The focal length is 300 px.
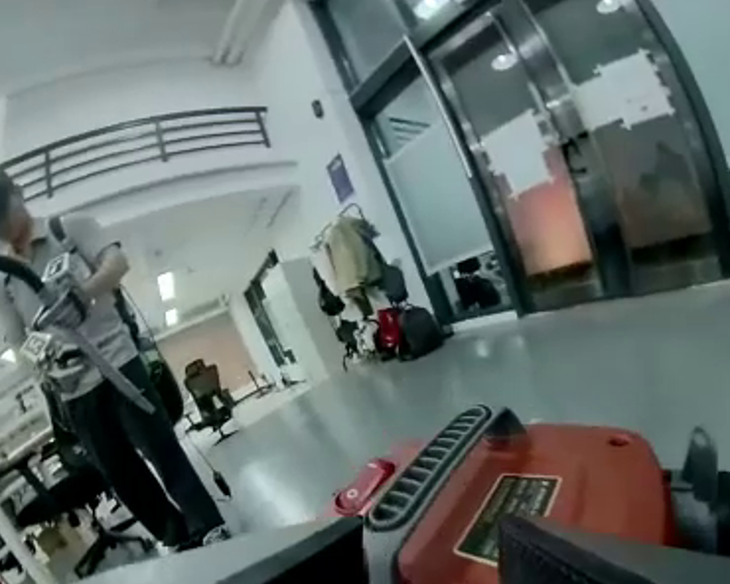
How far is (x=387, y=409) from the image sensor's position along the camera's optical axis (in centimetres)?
161.0

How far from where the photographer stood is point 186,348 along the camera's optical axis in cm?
702.3

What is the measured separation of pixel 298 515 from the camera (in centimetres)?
87.6

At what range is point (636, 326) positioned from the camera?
117.0 cm

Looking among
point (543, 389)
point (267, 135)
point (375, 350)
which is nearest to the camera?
point (543, 389)

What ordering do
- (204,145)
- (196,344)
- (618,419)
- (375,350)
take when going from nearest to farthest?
(618,419) < (375,350) < (204,145) < (196,344)

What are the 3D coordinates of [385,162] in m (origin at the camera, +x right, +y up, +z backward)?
(0.185, 1.393, -3.236)

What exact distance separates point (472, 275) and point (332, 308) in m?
1.722

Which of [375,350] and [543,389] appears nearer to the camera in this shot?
[543,389]

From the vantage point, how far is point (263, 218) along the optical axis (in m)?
4.772

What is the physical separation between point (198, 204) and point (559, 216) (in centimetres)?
356.2

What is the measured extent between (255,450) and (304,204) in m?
3.064

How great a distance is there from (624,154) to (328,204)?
2929 millimetres

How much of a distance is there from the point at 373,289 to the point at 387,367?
0.930m

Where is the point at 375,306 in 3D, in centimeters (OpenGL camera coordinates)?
(11.7, -16.1, -336.4)

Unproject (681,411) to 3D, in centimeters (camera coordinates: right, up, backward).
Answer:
(88.8, -28.4, -49.6)

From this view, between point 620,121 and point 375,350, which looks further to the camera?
point 375,350

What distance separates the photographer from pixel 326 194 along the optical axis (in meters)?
3.596

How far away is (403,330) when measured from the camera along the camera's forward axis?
2.659 meters

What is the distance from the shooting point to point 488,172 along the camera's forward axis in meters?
2.357

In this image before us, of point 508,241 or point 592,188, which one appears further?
point 508,241

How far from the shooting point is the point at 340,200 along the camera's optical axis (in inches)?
134.44

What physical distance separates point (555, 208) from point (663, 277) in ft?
3.062
